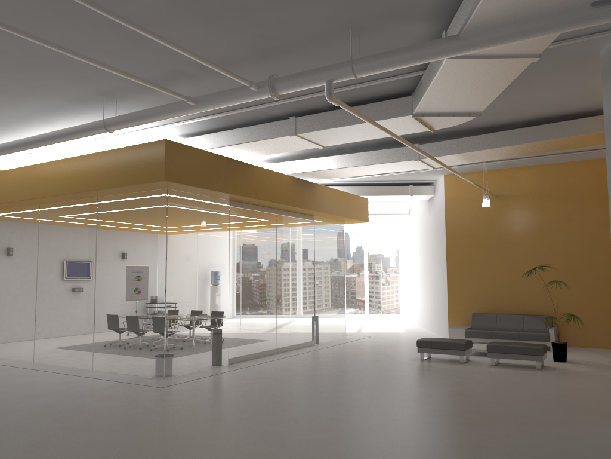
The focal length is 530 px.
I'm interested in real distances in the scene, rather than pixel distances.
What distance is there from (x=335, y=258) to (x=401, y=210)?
799cm

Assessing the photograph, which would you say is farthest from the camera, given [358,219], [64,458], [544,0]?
[358,219]

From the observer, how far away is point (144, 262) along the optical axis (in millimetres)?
9461

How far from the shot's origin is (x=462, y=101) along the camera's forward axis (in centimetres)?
727

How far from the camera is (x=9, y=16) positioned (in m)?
5.63

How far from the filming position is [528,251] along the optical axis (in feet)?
43.8

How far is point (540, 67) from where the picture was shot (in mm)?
7124

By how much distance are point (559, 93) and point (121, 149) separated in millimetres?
7221

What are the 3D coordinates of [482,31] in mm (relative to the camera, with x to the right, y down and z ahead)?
(1732, -1931, 5180)

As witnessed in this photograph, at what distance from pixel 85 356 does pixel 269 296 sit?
3.93 meters

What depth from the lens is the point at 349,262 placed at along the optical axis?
22534 mm

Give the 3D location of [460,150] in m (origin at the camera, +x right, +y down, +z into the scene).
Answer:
(2.95, -1.50, 10.04)

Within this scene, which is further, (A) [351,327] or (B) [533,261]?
(A) [351,327]

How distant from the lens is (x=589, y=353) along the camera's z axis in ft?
38.3

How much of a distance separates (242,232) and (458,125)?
15.7 feet

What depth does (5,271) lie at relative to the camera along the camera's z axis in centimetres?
1173

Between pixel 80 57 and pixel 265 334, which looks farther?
pixel 265 334

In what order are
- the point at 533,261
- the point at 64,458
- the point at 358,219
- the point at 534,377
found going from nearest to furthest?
the point at 64,458, the point at 534,377, the point at 533,261, the point at 358,219

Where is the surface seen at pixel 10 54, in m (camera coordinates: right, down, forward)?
(-3.68, -2.18, 6.60)

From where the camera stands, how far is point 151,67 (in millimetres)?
7018

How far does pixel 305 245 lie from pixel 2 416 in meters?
7.90

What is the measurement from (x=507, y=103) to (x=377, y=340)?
7624mm
